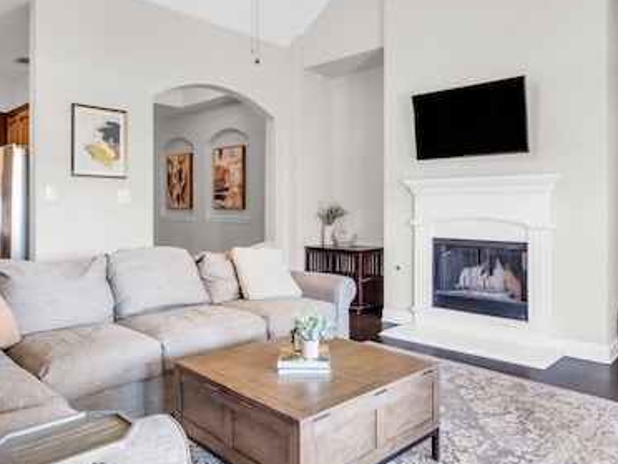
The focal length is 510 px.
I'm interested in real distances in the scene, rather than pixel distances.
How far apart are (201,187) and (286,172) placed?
2.70 m

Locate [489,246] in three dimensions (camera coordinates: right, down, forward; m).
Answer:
(1.63, 0.13, 4.54)

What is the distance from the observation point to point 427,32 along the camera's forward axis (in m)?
4.74

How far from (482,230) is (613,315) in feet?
3.97

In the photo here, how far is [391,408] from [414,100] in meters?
3.32

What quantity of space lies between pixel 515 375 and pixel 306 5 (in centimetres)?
435

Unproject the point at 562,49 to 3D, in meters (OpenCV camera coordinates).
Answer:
(2.04, -1.47, 3.96)

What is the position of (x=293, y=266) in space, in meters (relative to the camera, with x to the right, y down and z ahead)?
(-0.19, 0.42, 6.23)

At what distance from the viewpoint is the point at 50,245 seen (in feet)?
14.1

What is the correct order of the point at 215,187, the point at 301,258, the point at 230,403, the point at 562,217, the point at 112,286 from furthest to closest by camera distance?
the point at 215,187, the point at 301,258, the point at 562,217, the point at 112,286, the point at 230,403

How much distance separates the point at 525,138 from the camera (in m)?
4.14

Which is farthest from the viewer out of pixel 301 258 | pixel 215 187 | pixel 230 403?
pixel 215 187

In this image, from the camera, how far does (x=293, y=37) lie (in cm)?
597

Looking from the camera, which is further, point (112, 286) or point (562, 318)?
point (562, 318)

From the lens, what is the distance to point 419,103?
4728 millimetres

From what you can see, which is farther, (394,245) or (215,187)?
(215,187)

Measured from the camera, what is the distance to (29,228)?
172 inches

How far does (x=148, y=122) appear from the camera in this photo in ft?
16.0

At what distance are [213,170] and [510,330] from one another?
525cm

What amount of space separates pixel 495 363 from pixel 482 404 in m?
0.91

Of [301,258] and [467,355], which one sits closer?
[467,355]

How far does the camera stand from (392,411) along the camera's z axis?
221cm

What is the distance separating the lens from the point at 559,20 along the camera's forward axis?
396 centimetres
